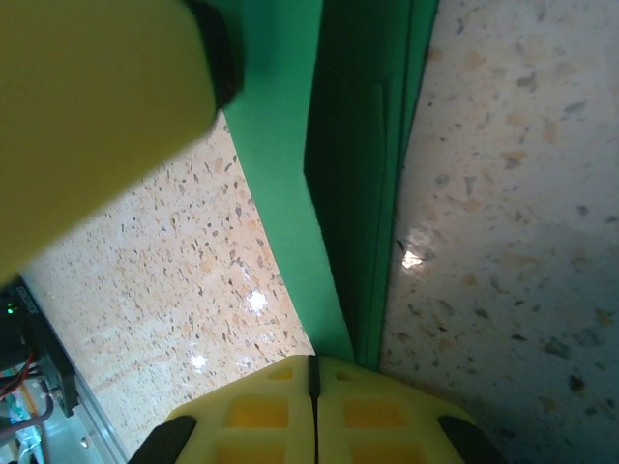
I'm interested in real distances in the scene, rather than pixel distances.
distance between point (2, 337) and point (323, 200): 399 mm
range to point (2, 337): 339 mm
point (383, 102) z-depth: 62 mm
